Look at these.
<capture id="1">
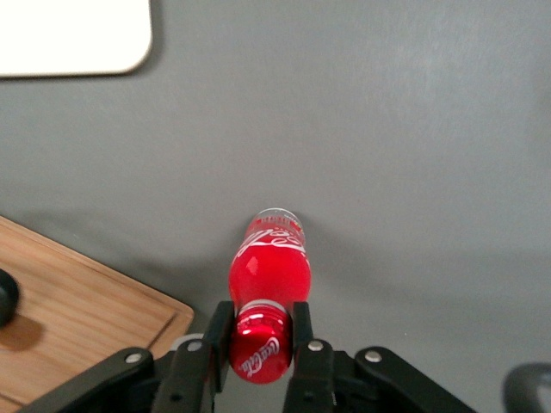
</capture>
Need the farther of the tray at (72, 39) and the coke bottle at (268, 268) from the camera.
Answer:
The tray
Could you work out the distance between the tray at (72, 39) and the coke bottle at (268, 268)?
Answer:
29.7cm
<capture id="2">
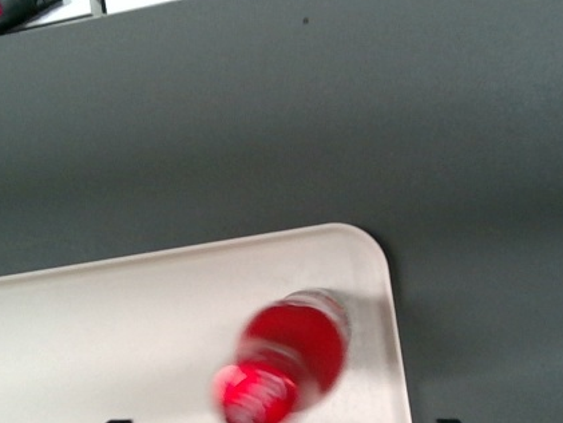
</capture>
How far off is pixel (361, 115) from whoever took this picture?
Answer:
35.7cm
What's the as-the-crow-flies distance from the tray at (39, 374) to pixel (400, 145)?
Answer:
30.3cm
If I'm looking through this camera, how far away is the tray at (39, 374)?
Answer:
37.1cm
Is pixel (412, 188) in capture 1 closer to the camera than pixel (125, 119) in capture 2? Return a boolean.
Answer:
True
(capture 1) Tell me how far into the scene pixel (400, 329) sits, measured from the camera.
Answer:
35.1cm
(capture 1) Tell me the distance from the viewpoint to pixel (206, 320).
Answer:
35.5cm
